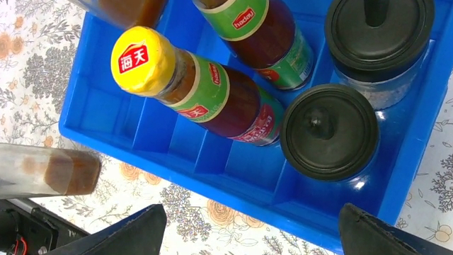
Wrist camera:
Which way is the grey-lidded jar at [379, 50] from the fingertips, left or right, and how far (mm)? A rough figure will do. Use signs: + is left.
-76

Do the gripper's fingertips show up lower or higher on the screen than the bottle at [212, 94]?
Lower.

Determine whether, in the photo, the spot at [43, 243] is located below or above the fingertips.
Below.

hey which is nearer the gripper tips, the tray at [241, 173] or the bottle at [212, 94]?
bottle

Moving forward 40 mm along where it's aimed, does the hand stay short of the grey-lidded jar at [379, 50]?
Yep.

